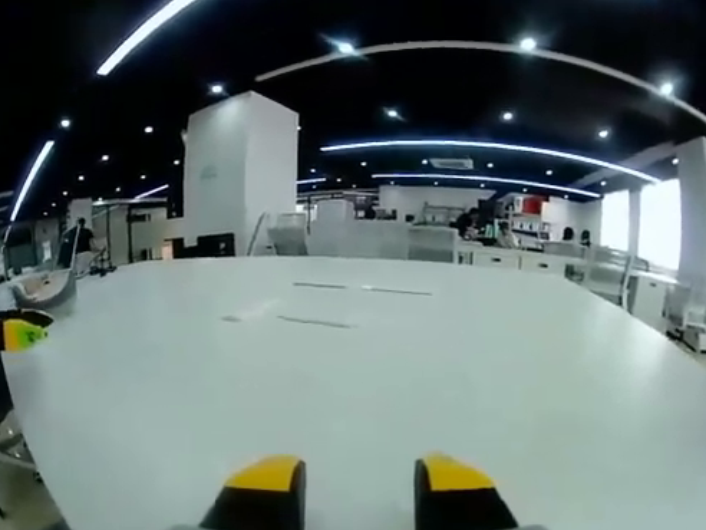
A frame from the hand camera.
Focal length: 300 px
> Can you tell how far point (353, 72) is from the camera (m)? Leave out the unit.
3.14
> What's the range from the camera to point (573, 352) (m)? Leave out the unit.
0.28
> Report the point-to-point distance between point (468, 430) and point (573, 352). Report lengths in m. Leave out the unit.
0.22
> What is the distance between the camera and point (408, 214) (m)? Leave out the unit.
6.00
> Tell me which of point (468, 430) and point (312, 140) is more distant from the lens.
point (312, 140)
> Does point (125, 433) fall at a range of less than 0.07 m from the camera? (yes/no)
no
